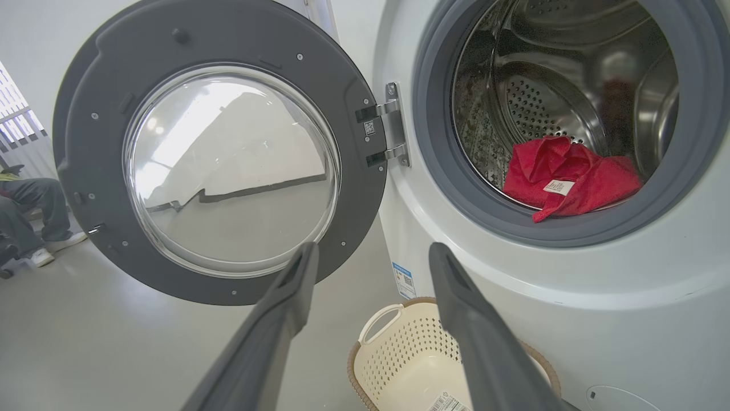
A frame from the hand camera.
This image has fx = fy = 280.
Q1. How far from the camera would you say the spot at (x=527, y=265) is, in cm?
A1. 38 cm

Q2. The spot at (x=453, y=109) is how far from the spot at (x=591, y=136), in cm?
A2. 31 cm

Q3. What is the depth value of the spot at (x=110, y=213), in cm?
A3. 35 cm

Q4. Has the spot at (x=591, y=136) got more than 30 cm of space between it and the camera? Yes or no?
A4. yes

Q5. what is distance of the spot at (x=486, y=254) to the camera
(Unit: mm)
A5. 425 mm

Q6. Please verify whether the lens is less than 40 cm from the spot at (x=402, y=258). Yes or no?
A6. no

